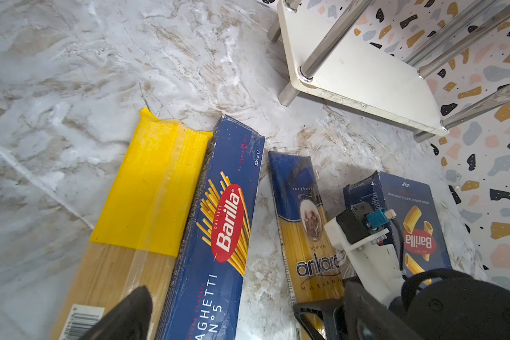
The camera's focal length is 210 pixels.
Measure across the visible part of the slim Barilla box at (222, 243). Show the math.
Real size ~ 7.0 cm
Edge pixels: (184, 234), (247, 250)
Apparent size = sqrt((247 - 184)**2 + (250 - 234)**2) = 65 px
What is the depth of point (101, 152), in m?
0.232
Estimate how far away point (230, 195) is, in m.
0.240
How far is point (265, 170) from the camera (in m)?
0.321
